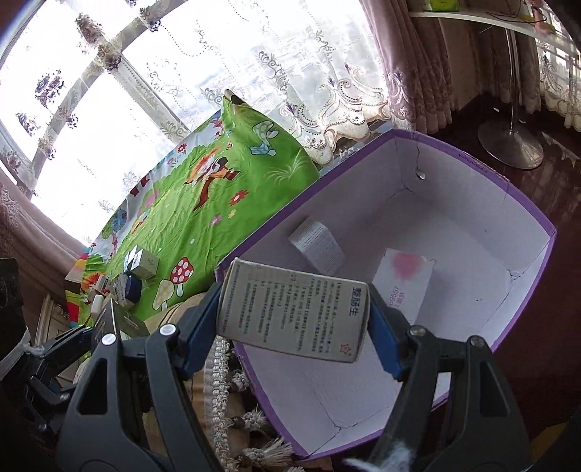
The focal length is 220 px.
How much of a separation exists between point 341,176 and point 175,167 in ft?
2.048

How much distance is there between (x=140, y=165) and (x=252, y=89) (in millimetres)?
520

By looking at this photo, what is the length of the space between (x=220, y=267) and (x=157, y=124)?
69.3 centimetres

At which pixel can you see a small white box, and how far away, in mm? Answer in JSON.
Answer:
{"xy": [318, 243], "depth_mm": 258}

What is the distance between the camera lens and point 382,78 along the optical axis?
2.785 ft

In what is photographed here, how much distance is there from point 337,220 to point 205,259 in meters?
0.194

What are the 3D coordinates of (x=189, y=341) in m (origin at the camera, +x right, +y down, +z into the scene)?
(-0.039, 0.043, 0.069)

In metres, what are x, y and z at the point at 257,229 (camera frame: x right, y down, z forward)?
(-0.043, 0.004, 0.265)

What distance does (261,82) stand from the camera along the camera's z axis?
0.693 m

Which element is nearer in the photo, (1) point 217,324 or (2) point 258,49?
(1) point 217,324

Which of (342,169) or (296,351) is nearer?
(296,351)

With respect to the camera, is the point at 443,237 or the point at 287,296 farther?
the point at 443,237

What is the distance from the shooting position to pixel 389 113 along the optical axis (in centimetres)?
98.3

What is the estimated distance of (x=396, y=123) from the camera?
952 millimetres

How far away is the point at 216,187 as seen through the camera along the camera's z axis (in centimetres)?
41.8

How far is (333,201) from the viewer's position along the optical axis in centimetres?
28.5

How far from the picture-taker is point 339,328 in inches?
3.57

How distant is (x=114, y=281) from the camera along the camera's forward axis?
13.65 inches

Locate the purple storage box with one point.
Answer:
[527, 207]
